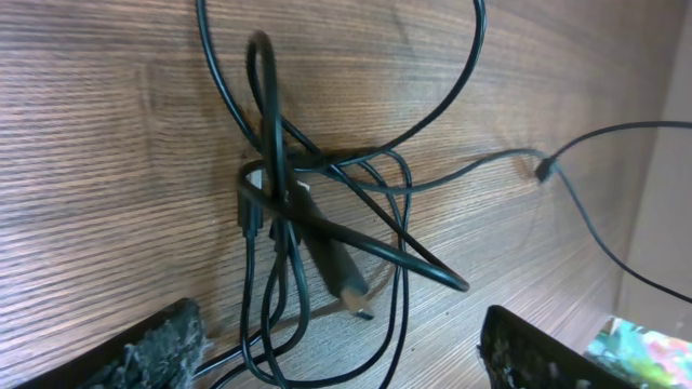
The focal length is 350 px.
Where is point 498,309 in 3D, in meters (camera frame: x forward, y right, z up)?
(0.089, 0.039, -0.029)

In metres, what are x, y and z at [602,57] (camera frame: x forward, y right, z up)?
(0.415, 0.307, 0.165)

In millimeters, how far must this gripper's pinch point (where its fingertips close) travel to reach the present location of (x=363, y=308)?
127

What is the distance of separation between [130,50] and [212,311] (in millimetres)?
107

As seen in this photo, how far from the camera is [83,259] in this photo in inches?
4.67

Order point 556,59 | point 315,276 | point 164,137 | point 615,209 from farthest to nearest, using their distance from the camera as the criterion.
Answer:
1. point 615,209
2. point 556,59
3. point 315,276
4. point 164,137

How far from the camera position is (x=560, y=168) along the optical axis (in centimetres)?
39.7

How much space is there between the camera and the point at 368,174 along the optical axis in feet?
0.654

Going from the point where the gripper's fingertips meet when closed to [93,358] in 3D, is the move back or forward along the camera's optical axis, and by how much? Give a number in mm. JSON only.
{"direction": "back", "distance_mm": 34}

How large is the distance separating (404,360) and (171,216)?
0.680ft

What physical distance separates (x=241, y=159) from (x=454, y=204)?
0.569 feet

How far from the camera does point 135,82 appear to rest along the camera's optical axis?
11.8 centimetres

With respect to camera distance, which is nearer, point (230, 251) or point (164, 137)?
point (164, 137)

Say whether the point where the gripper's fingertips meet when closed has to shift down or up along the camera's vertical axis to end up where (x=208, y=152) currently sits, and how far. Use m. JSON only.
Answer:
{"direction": "up", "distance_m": 0.051}

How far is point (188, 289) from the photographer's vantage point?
0.145 m

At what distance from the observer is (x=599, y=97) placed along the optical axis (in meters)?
0.436

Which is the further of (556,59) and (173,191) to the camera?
(556,59)

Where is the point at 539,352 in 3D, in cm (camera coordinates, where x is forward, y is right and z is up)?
(7.0, 3.8, -3.1)

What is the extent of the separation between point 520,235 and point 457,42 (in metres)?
0.220

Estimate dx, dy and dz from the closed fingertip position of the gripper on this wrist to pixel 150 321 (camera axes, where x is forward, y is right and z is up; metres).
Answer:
(-0.019, -0.042, 0.006)

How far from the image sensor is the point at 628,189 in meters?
0.654

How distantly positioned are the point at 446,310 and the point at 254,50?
0.246m

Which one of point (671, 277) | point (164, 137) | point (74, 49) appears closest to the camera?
point (74, 49)

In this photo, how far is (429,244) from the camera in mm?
254

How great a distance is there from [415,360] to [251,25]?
25.7 cm

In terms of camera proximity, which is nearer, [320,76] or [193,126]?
[193,126]

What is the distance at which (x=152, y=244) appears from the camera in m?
0.132
